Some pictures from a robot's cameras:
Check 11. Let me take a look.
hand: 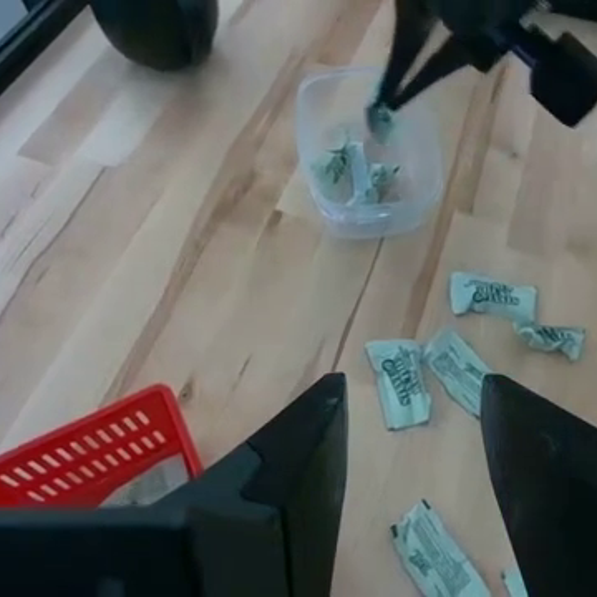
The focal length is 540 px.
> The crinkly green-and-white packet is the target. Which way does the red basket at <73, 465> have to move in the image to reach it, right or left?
Right
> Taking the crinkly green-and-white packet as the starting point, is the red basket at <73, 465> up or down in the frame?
Down
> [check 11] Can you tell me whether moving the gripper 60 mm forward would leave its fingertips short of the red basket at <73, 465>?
Yes
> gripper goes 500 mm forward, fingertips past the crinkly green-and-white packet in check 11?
Yes
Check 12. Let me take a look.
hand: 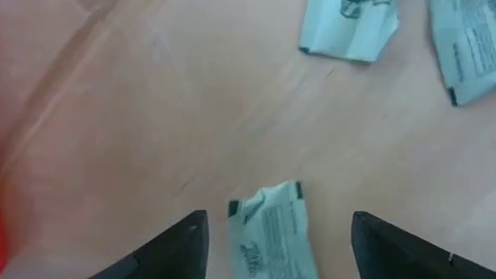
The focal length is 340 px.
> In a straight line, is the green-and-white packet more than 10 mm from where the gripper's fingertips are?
Yes
